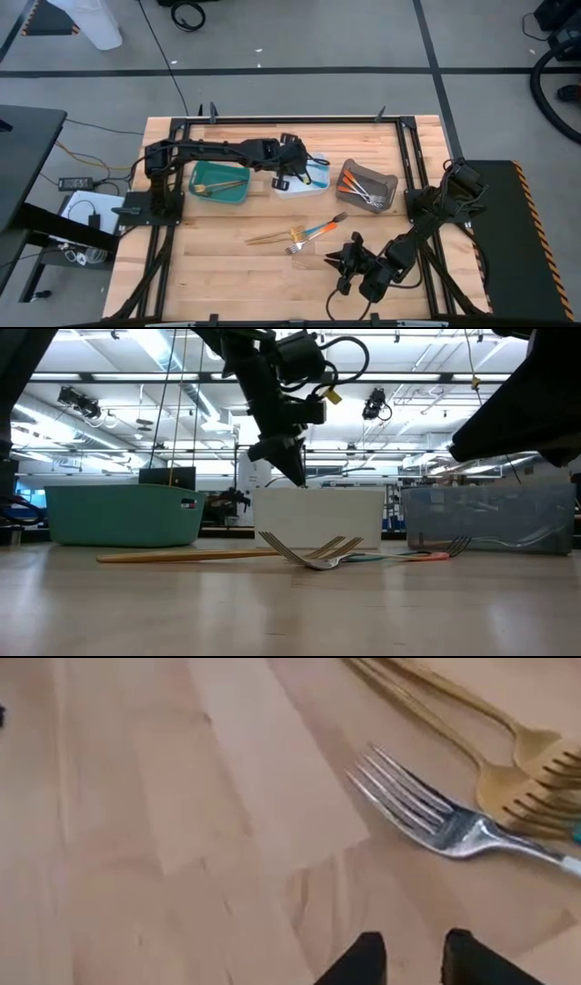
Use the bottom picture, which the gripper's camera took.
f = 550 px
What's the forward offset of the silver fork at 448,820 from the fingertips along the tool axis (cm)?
12.4 cm
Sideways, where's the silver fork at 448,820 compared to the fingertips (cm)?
2.2 cm right
